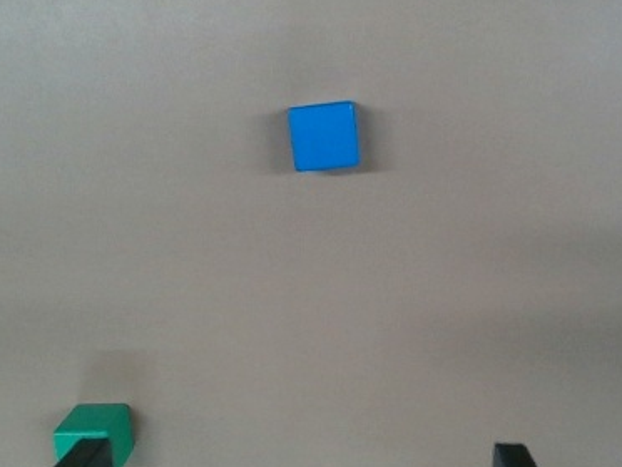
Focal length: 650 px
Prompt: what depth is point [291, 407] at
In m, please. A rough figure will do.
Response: 0.60 m.

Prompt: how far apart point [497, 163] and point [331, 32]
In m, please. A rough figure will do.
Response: 0.17 m.

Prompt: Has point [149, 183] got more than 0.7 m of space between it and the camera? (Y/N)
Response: N.

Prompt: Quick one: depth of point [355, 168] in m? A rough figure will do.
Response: 0.54 m.

